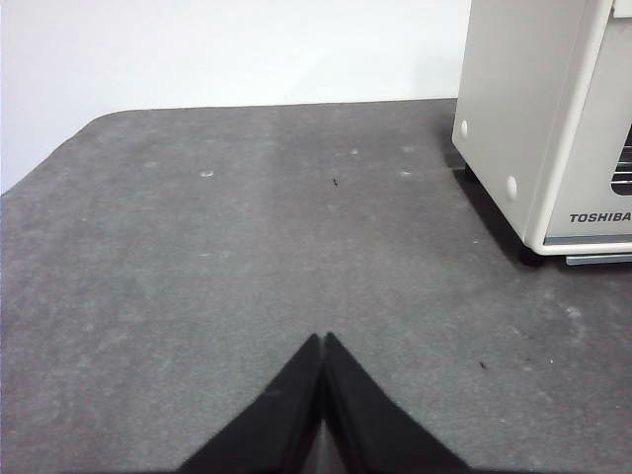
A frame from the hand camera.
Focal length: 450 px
> How far away from the viewer does the surface at (173, 294) sit? [cm] Just the number.
32.9
> Distance of the oven at (523, 110) from camera < 60 cm? (Y/N)
Y
> How far from the camera would you say the surface at (548, 77) is? [cm] Just the number.
27.6
> Straight-line distance, the surface at (173, 294) to the surface at (354, 119)? [cm] Just the number.
40.7
> Depth-wise, which is further back, the surface at (70, 31) or the surface at (592, 174)?
surface at (70, 31)
> i need the depth for the surface at (566, 132)
[cm] Just the number.
26.5
